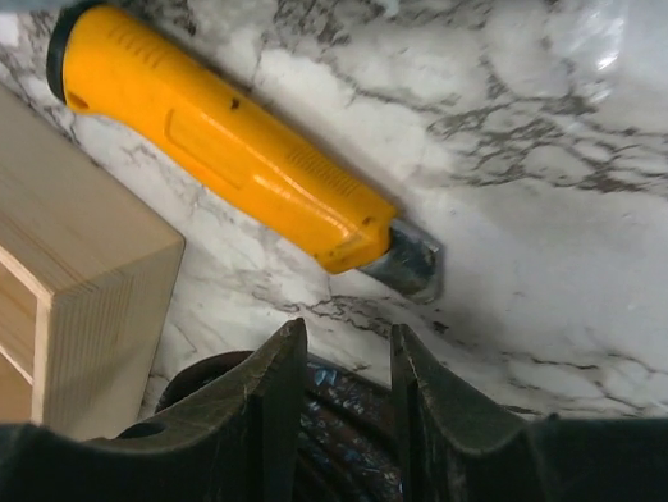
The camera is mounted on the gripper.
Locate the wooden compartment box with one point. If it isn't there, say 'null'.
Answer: 55,251
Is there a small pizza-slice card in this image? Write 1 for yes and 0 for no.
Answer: 0
